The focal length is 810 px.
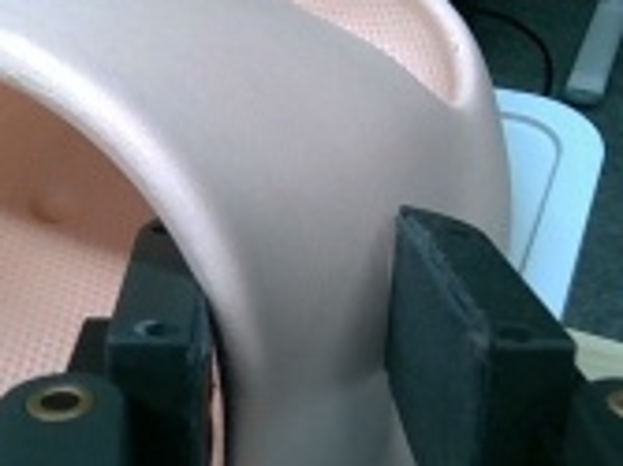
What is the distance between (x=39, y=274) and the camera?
5.78 inches

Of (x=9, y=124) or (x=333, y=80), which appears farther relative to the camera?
(x=9, y=124)

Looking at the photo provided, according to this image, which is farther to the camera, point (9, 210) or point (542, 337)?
point (9, 210)

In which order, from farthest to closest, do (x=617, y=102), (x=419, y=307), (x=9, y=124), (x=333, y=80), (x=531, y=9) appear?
(x=531, y=9) → (x=617, y=102) → (x=9, y=124) → (x=333, y=80) → (x=419, y=307)

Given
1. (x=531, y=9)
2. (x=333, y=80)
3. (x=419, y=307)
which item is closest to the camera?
(x=419, y=307)

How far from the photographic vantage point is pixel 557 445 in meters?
0.074

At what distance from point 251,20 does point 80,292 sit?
64 millimetres

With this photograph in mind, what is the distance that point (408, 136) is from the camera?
0.130m

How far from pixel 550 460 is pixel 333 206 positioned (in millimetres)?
37

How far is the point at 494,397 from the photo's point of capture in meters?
0.075

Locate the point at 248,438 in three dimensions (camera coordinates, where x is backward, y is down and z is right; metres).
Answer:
(-0.083, 0.021, -0.007)

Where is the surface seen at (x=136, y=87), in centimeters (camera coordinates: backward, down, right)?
(-8.1, -1.5, -1.8)

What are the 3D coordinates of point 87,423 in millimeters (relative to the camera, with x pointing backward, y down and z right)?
(-64, 15, -18)

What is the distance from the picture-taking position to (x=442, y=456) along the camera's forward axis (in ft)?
0.279

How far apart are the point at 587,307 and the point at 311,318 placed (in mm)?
1264

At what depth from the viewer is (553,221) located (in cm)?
17.8

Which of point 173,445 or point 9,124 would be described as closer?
point 173,445

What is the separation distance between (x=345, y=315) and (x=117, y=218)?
0.078 m

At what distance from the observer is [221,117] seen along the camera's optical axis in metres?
0.088

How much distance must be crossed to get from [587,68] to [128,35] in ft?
5.479

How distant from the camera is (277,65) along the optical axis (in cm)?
10.5

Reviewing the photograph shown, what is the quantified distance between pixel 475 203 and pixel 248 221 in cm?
8.5

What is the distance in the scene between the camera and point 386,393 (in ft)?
0.354
